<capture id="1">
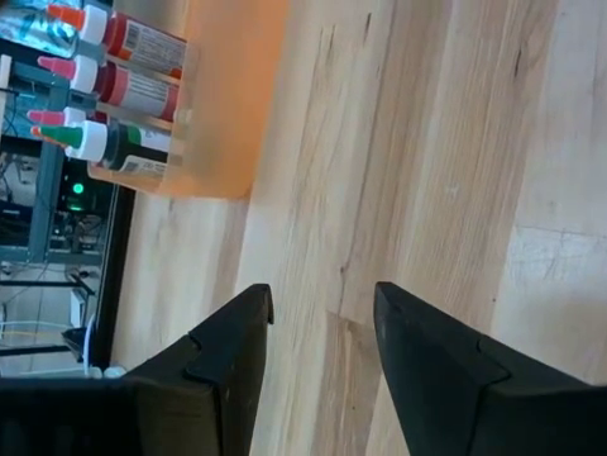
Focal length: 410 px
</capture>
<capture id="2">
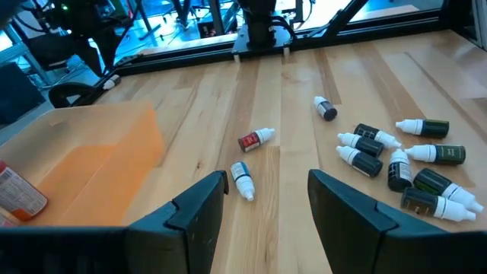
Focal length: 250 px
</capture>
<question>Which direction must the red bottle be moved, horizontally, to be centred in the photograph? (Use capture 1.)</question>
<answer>right</answer>
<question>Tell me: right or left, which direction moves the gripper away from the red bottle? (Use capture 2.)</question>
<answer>right</answer>
